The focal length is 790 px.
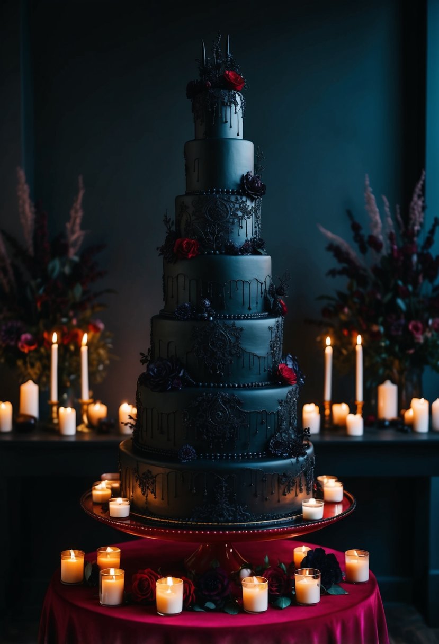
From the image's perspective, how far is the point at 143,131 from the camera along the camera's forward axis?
4.48 meters

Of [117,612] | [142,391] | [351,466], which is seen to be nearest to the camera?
[117,612]

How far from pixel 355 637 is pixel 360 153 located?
9.26 feet

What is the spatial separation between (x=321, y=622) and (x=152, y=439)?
88 cm

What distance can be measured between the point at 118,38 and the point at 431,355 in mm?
2459

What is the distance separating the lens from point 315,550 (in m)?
2.79

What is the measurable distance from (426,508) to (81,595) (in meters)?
2.33

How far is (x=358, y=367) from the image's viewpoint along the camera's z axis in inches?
159

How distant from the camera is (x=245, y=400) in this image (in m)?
2.81

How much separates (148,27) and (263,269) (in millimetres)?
2147

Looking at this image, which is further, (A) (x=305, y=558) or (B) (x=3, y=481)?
(B) (x=3, y=481)

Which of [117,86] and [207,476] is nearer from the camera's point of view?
[207,476]

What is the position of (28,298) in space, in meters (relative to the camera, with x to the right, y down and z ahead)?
(-1.00, -0.12, 4.14)

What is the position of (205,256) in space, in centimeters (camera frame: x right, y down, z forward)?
(-5, -24, 289)

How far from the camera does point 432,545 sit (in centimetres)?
431

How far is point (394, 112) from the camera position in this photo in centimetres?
453

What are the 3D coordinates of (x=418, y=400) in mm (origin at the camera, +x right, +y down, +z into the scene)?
(1027, 405, 4062)

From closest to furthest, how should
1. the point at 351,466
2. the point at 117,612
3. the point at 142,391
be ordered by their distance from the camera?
the point at 117,612, the point at 142,391, the point at 351,466

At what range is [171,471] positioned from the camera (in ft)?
9.08

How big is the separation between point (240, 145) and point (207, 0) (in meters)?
1.88

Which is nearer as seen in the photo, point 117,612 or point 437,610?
point 117,612

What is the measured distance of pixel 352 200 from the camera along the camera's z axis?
4.54 m

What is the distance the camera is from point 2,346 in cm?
407
